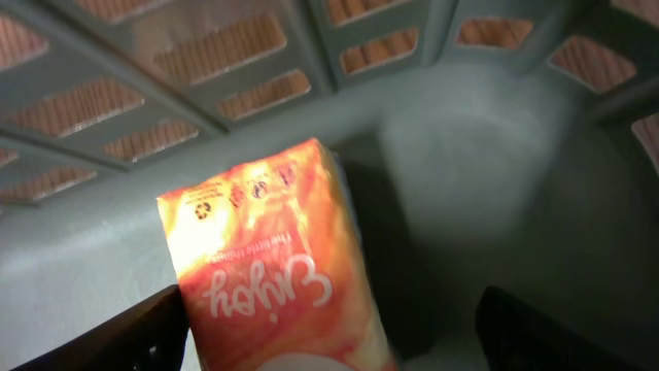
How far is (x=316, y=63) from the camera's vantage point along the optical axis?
86 mm

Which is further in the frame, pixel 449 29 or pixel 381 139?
pixel 381 139

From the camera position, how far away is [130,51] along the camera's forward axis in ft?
0.207

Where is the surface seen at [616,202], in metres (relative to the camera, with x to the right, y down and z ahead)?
(0.082, 0.005, 0.095)

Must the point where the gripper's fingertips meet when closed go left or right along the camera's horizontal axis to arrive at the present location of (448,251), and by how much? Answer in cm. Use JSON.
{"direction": "right", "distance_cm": 3.8}

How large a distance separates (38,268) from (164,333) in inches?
3.44

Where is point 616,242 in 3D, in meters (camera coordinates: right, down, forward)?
(0.083, 0.016, 0.096)

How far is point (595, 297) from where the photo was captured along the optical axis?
0.323 ft

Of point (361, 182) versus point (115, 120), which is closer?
point (115, 120)

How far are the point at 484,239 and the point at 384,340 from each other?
0.158 ft

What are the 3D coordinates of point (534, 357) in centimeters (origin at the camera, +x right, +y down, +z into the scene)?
(4.2, 3.6, 6.9)

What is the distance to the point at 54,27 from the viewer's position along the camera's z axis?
5.3 centimetres

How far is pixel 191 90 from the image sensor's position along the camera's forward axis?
81mm

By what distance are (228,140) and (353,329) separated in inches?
2.81

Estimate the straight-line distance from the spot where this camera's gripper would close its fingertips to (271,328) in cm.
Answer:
2.1

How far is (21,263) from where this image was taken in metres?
0.133

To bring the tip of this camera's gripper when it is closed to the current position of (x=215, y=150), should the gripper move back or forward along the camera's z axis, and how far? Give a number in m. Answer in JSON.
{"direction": "forward", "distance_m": 0.019}

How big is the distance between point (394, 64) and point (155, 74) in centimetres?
6.4

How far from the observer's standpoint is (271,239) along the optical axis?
8.1 cm

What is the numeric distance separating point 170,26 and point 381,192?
7.5 centimetres

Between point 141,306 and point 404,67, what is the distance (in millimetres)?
97

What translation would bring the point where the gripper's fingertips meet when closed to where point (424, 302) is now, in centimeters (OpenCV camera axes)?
(3.1, 0.3, 1.1)

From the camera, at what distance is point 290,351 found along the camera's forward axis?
78mm

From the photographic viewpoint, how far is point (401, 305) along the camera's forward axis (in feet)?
0.353

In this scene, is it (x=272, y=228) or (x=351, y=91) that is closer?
(x=272, y=228)
